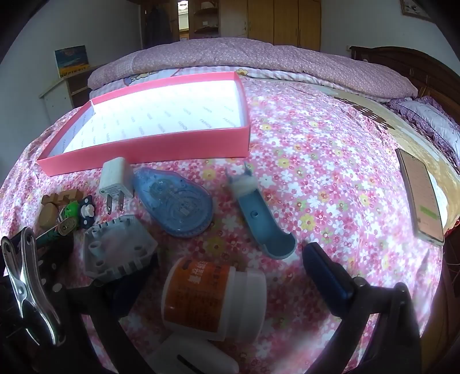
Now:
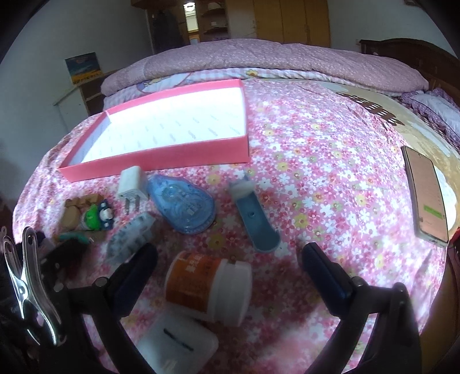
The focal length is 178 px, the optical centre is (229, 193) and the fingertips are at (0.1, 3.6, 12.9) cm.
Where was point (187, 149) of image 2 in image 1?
[178, 140]
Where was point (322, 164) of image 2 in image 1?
[324, 162]
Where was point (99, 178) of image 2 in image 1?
[79, 171]
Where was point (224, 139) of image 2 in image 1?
[223, 130]
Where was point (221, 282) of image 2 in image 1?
[233, 294]
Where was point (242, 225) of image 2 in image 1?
[244, 226]
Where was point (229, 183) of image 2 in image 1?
[229, 178]
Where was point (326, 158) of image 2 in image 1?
[327, 156]
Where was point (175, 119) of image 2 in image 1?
[164, 109]
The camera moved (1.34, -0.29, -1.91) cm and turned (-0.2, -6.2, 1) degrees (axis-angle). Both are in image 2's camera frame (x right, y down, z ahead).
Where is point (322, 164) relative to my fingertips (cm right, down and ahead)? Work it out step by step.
In image 1: (324, 162)
Lens distortion: noticeable, but triangulation still works here
With the camera's turn undone = (324, 162) rotated by (0.2, 6.2, -1) degrees = (350, 157)
Parallax in x = 350 - 322 = 28 px
Pixels from centre = 350 - 229 = 121 px
Depth = (focal length * move right - pixels from centre * move ahead) / parallax = (178 * 1.34 - 121 * (-1.91)) / 28 = (238.52 - (-231.11)) / 28 = 469.63 / 28 = 16.8 cm
Right of the camera: about 9.7 cm
Down from the camera: about -3.0 cm
Offset = (right, down, depth) - fingertips = (9.7, -3.0, 16.8) - (0.1, 3.6, 12.9) = (9.6, -6.6, 3.9) cm
Between the fingers? no
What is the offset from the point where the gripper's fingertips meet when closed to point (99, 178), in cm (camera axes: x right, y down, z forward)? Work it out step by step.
In image 1: (79, 171)
Lens distortion: too large to triangulate
Depth by eye: about 19.2 cm
Right of the camera: about -17.6 cm
Down from the camera: about -2.1 cm
Offset = (right, down, depth) - fingertips = (-17.6, -2.1, 19.2) - (0.1, 3.6, 12.9) = (-17.7, -5.7, 6.3) cm
Between the fingers? no
